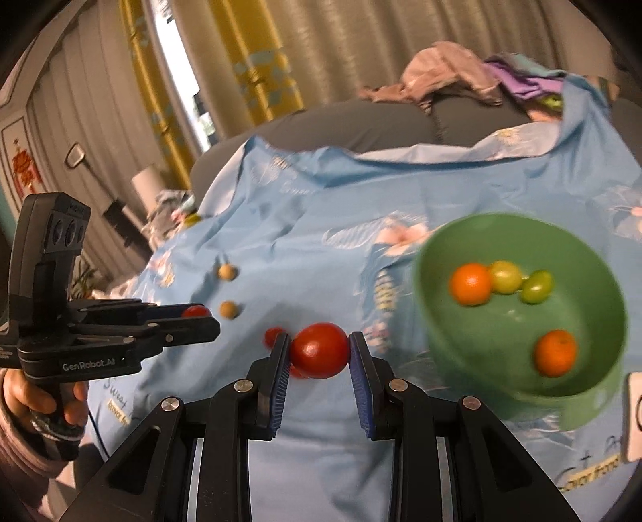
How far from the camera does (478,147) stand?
1.304 ft

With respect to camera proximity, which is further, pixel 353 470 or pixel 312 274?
pixel 312 274

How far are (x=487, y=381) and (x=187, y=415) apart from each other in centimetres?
13.5

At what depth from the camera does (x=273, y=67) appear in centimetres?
75.8

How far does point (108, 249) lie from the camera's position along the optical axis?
1.536 meters

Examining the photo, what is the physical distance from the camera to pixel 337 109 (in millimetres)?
553

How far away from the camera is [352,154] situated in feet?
1.734

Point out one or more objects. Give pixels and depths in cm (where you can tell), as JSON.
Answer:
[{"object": "bowl", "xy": [593, 257]}, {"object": "red tomato", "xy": [319, 350], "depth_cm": 10.6}]

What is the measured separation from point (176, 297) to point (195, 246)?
160 mm

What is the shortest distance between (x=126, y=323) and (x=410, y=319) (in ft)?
0.831

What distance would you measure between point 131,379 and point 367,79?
3.838 feet

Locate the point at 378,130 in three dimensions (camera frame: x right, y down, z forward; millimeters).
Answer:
(142, -350, 512)

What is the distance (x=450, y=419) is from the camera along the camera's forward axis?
0.203 ft

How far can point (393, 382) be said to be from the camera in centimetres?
7.9

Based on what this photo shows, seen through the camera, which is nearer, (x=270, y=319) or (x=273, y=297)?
(x=270, y=319)

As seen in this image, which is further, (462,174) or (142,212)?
(142,212)

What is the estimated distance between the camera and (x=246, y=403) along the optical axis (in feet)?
0.235

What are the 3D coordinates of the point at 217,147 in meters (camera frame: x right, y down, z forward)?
(-0.342, -0.425, 0.693)
